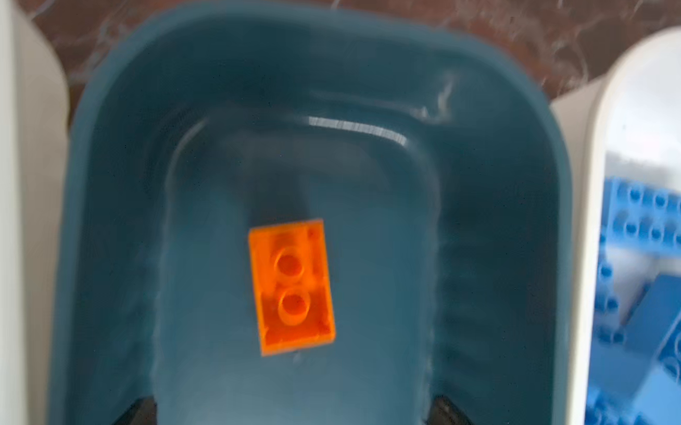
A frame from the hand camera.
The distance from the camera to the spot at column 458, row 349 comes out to 6.9in.
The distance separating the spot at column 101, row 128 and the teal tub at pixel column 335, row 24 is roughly 3.0in.
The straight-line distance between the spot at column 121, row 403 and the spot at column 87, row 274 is 2.4in.
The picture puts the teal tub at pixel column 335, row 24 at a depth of 4.4in.
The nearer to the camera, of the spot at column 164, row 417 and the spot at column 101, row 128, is the spot at column 101, row 128.
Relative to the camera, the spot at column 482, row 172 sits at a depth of 6.4in.
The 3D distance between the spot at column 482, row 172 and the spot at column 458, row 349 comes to 3.1in.
